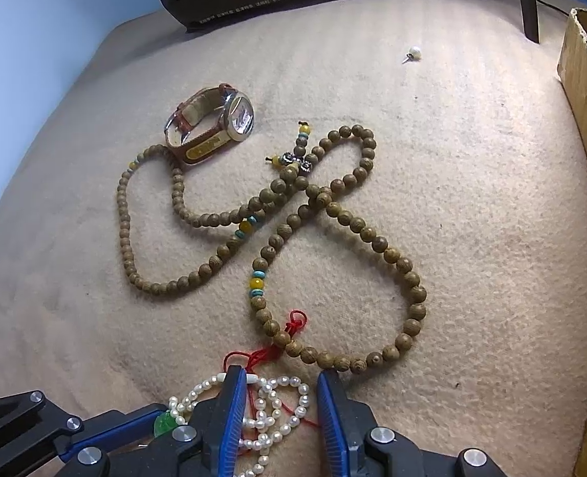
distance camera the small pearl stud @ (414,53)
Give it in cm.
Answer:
18.2 centimeters from the camera.
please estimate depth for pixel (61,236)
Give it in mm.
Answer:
I'd estimate 218 millimeters.
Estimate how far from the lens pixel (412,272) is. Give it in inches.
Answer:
4.6 inches or so.
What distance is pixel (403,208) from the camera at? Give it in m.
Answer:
That's 0.136 meters.
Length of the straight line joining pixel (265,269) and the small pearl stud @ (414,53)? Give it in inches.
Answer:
Just about 7.1 inches.
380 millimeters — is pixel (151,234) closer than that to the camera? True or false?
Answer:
true
